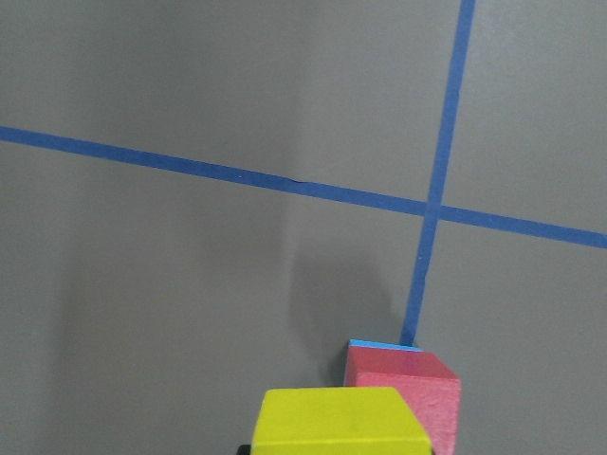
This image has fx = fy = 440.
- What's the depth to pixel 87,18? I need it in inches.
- 11.9 inches
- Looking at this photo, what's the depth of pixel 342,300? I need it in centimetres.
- 30.2 centimetres
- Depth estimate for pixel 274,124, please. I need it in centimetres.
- 30.0 centimetres
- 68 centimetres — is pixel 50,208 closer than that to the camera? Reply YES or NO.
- YES
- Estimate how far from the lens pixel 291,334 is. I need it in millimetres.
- 303 millimetres
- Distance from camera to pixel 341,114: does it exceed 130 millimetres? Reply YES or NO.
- YES
